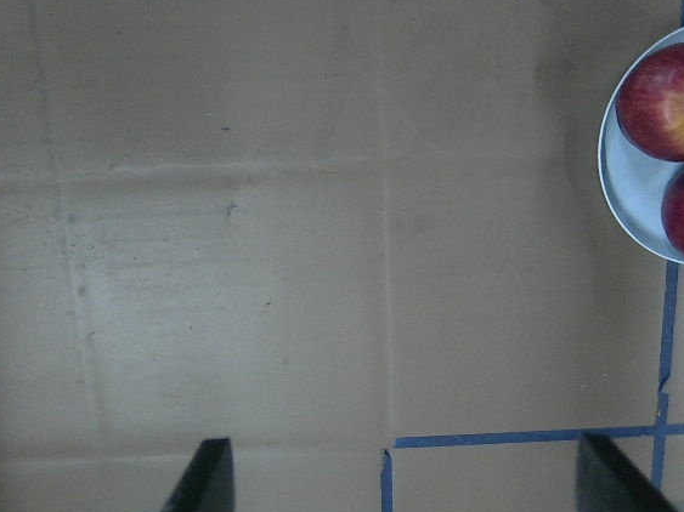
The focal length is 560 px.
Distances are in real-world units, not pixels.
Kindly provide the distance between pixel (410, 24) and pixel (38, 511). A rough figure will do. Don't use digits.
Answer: Five hundred eight millimetres.
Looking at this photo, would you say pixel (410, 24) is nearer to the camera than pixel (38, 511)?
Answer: Yep.
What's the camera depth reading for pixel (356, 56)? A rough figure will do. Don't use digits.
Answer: Four hundred nineteen millimetres.
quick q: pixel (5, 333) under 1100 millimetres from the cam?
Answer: Yep.
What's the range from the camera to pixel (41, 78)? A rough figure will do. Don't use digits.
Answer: Four hundred twenty-five millimetres.
